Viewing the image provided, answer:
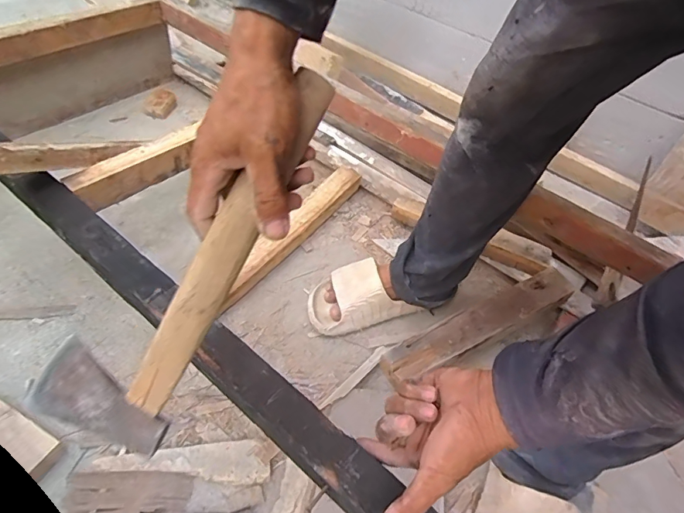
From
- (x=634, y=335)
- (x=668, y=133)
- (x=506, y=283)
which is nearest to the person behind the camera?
(x=634, y=335)

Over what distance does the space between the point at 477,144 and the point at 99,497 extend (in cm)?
70.1

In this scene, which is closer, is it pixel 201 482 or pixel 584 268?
pixel 201 482

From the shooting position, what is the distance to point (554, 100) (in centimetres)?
51.2

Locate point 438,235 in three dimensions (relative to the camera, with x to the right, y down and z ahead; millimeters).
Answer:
(156, -34, 729)

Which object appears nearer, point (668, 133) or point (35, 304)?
point (35, 304)

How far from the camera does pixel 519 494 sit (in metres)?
0.595

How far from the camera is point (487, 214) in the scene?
2.269ft

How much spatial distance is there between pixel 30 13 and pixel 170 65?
0.901 metres

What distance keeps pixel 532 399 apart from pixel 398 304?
0.517 meters

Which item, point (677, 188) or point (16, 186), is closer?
point (16, 186)

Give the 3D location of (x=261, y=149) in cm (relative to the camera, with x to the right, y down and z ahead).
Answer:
(-5.6, -7.3, 30.8)

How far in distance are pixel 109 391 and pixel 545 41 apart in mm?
516

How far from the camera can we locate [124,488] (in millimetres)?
617

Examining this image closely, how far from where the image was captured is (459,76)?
1.274 meters

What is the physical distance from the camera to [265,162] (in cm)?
31.1

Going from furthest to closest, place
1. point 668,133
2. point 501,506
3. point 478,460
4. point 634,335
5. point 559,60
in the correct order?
point 668,133 → point 501,506 → point 559,60 → point 478,460 → point 634,335

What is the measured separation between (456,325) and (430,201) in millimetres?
230

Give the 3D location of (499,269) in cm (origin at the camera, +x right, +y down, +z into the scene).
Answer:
(34.0, 2.8, 96.9)

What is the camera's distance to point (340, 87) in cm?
92.0

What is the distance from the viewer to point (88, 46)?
1.105m

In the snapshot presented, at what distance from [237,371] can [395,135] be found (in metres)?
0.576

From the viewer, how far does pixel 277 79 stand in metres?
0.302
